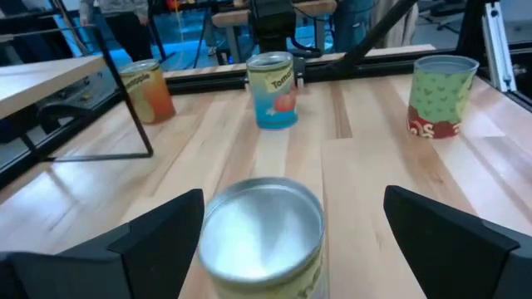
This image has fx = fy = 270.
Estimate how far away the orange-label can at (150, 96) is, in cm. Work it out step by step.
Real size ≈ 10.9 cm
Opposite edges: (136, 62), (160, 121)
Size in pixels = √((160 - 136)² + (121 - 62)²) = 64 px
Distance = focal length · real size / size in pixels = 270 · 10.9 / 64 = 46.0 cm
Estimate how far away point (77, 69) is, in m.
0.28
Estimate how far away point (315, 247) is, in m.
0.12
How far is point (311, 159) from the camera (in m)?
0.34
